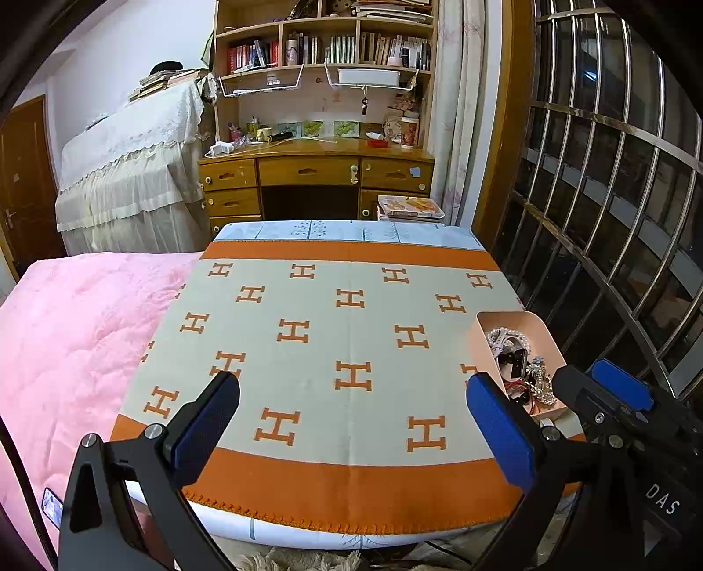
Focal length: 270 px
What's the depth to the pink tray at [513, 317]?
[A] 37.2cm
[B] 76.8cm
[A]
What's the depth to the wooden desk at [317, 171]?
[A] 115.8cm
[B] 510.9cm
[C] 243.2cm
[A]
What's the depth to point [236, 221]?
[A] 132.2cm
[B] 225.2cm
[A]
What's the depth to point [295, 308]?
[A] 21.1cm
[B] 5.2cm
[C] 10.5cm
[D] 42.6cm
[D]
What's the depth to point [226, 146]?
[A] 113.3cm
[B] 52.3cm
[A]
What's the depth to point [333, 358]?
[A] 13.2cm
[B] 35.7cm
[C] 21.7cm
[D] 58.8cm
[B]
